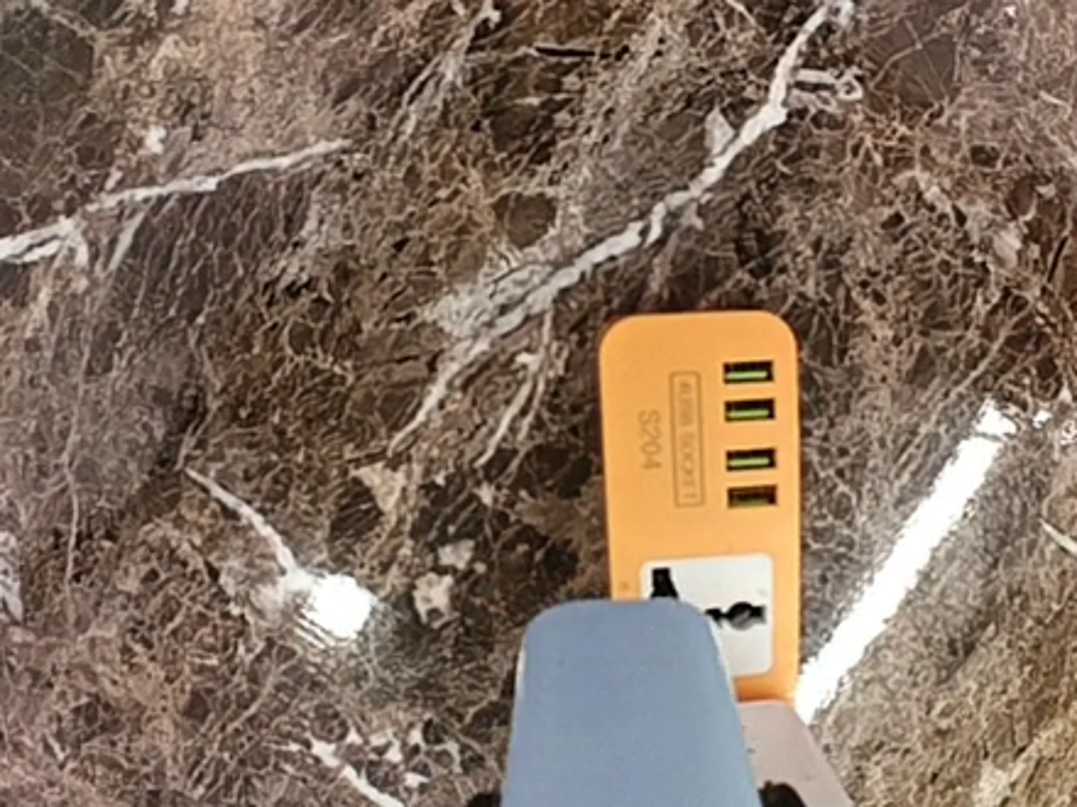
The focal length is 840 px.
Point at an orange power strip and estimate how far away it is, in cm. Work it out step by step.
Position in the image: (701, 412)
Edge pixels: (607, 511), (798, 504)
Apparent span = √((798 - 607)² + (511 - 504)²) = 191 px
Actual span ≈ 4.8 cm
Depth = focal length × actual span / apparent span = 840 × 4.8 / 191 = 21.1 cm
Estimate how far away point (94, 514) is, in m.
0.226
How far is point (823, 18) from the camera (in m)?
0.229
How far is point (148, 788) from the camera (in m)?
0.234
